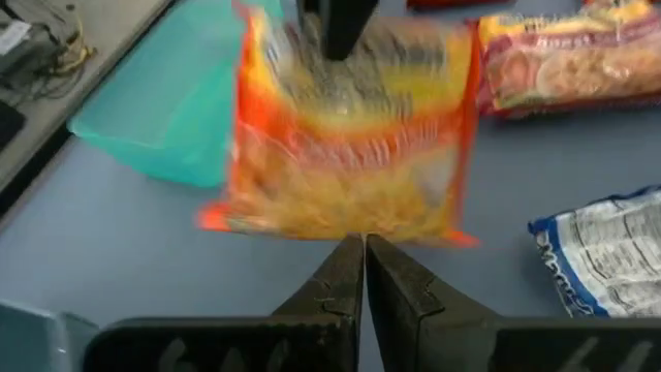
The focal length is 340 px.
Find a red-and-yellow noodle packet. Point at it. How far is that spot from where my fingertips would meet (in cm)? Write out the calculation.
Where the fingertips would meet: pixel (364, 247), depth ≈ 11.0 cm
Red-and-yellow noodle packet: pixel (354, 129), depth ≈ 14.6 cm
Forward = object depth - fingertip depth = 14.6 - 11.0 = 3.6 cm
Right of the fingertips ≈ -0.1 cm
Down from the fingertips ≈ -4.5 cm
Total distance = √(forward² + right² + down²) = √(3.6² + (-0.1)² + (-4.5)²) = 5.8 cm
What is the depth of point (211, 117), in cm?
24.2
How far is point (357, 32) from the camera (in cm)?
14.0
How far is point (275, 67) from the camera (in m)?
0.146
